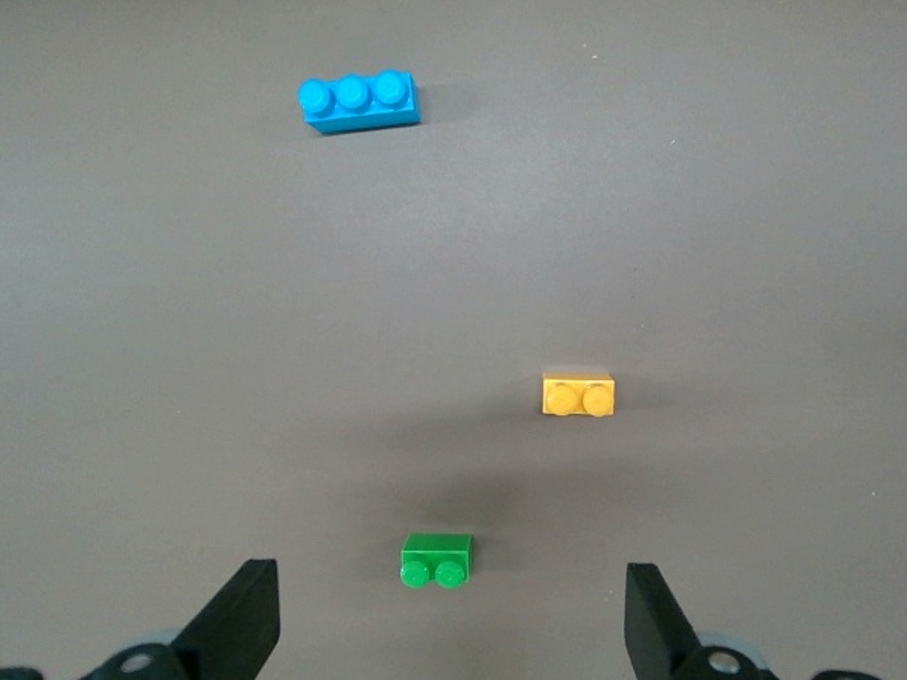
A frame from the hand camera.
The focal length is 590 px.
> Suppose wrapping paper unrolled sideways across the frame reached the blue brick at column 356, row 102 first and the yellow block at column 569, row 393 second. Which edge, right or left, did it start at?
Left.
> Tap the yellow block at column 569, row 393 on its left side, camera view. Does the yellow block at column 569, row 393 end up farther or closer, relative to the blue brick at column 356, row 102?
Farther.
